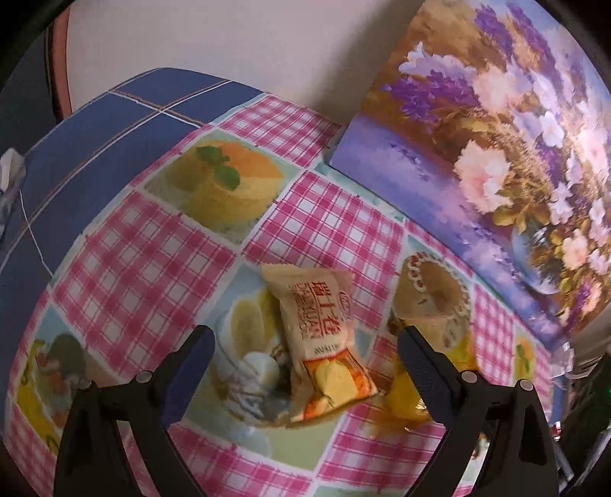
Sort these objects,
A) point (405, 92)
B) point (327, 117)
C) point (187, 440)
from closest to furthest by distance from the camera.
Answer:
point (187, 440) → point (405, 92) → point (327, 117)

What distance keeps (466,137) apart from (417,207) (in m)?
0.099

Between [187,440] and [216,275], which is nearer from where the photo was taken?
[187,440]

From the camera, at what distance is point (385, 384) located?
15.5 cm

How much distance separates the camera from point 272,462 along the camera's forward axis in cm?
11.0

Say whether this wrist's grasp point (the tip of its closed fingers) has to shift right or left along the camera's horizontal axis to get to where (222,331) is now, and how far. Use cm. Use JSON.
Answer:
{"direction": "left", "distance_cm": 5.3}

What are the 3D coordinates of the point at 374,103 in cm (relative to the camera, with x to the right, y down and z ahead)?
(6.8, -15.6, 18.3)

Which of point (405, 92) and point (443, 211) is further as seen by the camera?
point (443, 211)

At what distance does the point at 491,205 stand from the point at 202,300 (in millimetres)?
293

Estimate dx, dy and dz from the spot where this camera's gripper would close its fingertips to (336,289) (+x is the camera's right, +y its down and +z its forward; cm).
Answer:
(1.9, -1.9, 0.7)

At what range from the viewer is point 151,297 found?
0.135 metres

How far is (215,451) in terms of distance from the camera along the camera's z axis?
0.339 feet

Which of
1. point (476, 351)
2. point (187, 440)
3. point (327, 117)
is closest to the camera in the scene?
point (187, 440)

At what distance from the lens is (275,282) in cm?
13.8

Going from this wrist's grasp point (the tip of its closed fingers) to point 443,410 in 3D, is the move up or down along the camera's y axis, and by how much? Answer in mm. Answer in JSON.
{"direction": "down", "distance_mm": 17}

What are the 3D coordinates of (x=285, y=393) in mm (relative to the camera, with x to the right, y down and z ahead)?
(-12, 85, 135)

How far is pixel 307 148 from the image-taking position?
9.86 inches

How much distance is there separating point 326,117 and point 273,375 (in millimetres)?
330

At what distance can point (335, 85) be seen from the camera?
0.854 feet

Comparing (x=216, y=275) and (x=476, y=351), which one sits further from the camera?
(x=476, y=351)

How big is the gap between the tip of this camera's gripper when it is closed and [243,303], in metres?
0.048

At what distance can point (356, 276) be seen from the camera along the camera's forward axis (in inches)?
7.48

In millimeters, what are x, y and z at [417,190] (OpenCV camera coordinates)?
(121, -77, 222)

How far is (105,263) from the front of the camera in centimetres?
13.1

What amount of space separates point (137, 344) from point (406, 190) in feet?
0.912

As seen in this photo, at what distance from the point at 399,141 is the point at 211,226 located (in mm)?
194

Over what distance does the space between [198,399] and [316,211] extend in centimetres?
17.7
